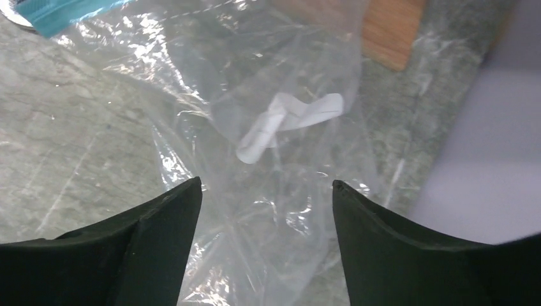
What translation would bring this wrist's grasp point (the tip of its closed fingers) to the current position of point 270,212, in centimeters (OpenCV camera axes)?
(0.1, 4.1, 12.2)

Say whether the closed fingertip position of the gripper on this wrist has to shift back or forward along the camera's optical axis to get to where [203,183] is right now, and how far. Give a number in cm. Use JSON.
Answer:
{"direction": "forward", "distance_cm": 10.2}

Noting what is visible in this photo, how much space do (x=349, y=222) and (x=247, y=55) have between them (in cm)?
20.1

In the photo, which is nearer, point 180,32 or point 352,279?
point 352,279

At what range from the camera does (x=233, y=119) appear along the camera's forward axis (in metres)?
0.260

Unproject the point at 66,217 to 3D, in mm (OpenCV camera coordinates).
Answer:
(-167, 53, 219)

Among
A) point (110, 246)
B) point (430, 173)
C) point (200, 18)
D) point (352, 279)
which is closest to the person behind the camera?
point (110, 246)

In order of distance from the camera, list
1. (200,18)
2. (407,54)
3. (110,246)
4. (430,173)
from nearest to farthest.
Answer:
(110,246)
(200,18)
(407,54)
(430,173)

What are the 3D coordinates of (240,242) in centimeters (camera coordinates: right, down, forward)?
(-3.3, 8.6, 26.2)

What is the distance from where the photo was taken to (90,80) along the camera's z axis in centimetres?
22.4

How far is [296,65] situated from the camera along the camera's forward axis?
10.96 inches

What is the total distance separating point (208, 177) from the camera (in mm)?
253

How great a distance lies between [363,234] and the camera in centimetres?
9.6

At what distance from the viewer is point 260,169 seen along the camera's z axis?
0.268m

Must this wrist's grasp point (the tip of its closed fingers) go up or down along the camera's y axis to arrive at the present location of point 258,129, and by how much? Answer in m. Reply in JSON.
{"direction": "up", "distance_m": 0.040}

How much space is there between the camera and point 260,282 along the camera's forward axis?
0.881ft

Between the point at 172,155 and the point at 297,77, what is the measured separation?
142mm

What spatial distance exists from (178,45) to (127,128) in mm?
85

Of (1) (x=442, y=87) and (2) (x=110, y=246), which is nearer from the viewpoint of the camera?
(2) (x=110, y=246)

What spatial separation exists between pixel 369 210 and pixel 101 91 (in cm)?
22.9

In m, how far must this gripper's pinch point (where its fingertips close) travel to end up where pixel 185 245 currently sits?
0.049

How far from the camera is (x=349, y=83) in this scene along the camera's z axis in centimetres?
29.7

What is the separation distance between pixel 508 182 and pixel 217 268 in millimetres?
291

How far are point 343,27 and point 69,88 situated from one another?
0.838ft

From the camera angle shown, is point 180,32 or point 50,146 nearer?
point 50,146

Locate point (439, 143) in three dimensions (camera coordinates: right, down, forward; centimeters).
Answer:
(20.1, -1.1, 33.7)

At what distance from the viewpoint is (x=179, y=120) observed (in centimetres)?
24.5
